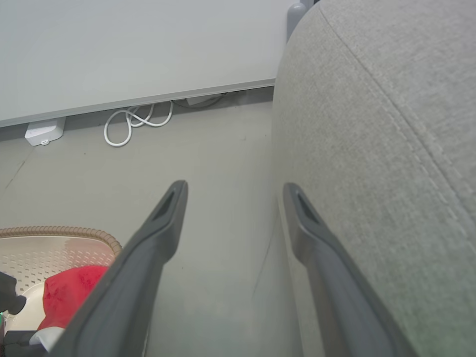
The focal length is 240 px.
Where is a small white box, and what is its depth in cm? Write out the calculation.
Pixel: (44, 131)
Opposite edges: (24, 136), (63, 129)
Size in pixels = √((63 − 24)² + (136 − 129)²) = 40 px
Physical size ≈ 10.5 cm
Depth = focal length × physical size / size in pixels = 240 × 10.5 / 40 = 63.0 cm
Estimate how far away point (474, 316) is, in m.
0.068
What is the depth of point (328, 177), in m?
0.145
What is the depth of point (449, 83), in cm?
10.5
